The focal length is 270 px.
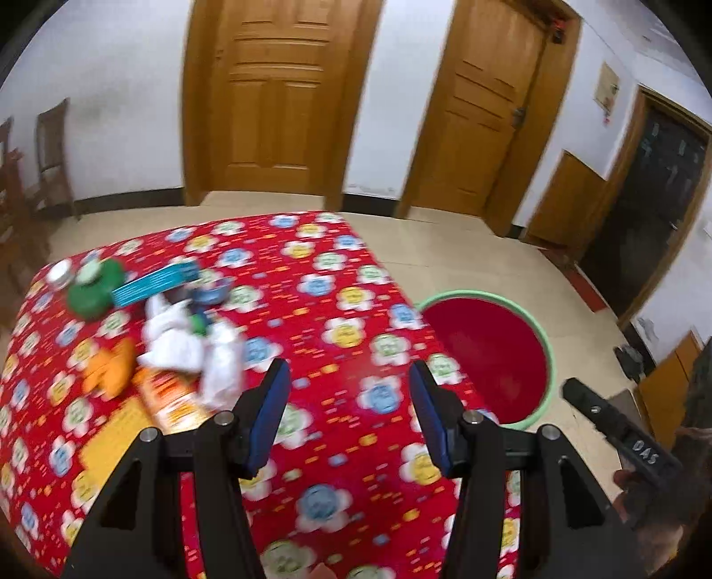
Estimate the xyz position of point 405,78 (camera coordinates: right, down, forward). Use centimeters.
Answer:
(27.5, -112.1, 107.5)

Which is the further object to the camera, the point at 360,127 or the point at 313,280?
the point at 360,127

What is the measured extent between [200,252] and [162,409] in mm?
220

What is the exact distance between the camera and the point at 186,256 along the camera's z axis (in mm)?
304

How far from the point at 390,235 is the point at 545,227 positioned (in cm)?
149.5

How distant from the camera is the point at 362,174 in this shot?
4.849ft

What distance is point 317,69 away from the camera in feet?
3.74

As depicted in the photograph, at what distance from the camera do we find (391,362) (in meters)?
0.25

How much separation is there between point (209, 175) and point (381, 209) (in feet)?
3.78

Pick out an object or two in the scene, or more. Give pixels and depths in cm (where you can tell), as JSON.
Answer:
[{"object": "orange wrapper", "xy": [174, 396], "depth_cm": 16.5}, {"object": "blue strip", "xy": [155, 285], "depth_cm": 20.0}, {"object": "green lid", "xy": [95, 290]}, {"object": "red flowered tablecloth", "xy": [337, 276], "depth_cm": 33.0}, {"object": "orange scrap", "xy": [109, 367]}]

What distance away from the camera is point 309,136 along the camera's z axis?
1.44m

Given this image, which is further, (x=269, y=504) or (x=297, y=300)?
(x=297, y=300)

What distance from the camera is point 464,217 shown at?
199.9cm

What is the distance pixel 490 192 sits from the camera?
1.92 meters

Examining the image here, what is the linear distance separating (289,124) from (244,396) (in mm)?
1685

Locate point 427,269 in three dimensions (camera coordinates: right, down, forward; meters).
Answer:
(0.390, -0.132, 1.378)

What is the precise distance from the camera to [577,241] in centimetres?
189.5

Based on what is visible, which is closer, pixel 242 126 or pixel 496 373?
pixel 496 373
